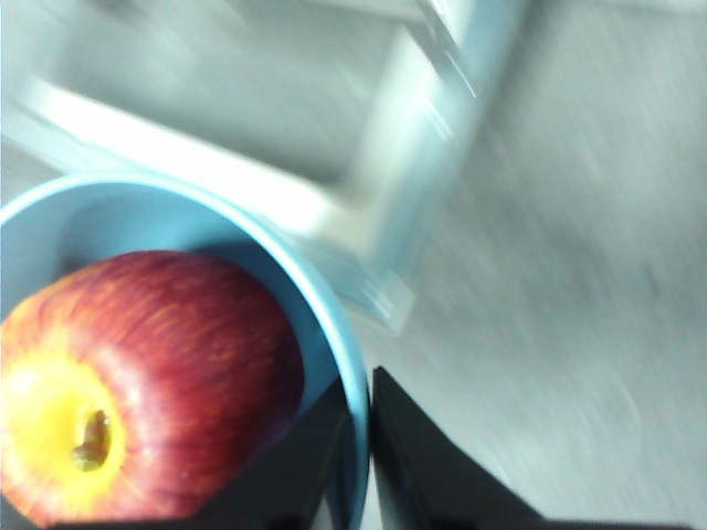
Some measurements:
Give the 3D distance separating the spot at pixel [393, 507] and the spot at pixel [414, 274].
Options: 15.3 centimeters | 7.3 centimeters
15.3 centimeters
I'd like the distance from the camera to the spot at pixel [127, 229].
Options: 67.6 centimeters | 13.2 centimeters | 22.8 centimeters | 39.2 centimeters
13.2 centimeters
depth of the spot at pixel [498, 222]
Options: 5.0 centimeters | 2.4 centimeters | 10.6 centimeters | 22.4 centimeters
22.4 centimeters
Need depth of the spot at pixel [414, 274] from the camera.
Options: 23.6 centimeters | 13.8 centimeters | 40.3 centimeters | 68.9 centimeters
23.6 centimeters
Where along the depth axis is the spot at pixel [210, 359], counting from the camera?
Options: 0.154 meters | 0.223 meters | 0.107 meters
0.107 meters
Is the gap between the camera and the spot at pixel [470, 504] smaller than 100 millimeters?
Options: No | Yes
Yes
